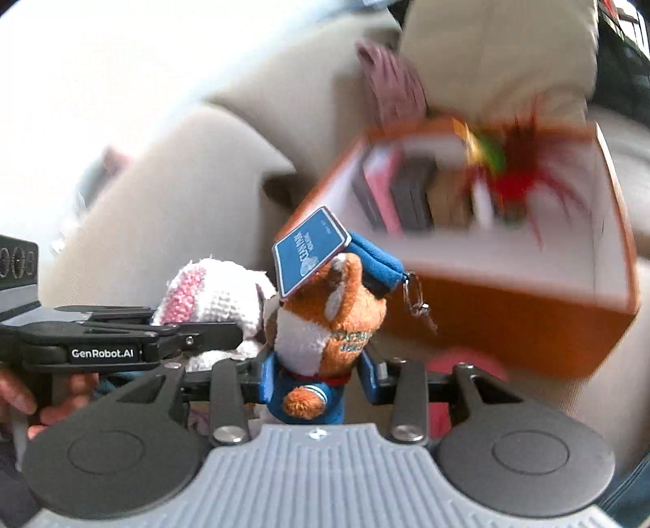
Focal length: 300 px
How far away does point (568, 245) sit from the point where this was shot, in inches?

9.8 inches.

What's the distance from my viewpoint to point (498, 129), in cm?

25.3 centimetres.

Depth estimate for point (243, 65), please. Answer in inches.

24.5 inches.

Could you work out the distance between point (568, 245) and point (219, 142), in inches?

19.0 inches.

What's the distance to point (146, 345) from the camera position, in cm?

12.8 centimetres.

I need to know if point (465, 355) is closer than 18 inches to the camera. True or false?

True.

